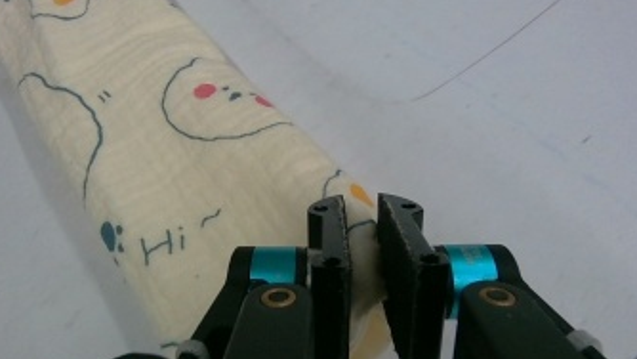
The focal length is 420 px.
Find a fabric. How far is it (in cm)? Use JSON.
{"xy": [199, 174], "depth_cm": 12.3}
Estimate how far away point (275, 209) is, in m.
0.111
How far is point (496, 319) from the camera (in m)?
0.063
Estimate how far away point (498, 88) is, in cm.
16.9
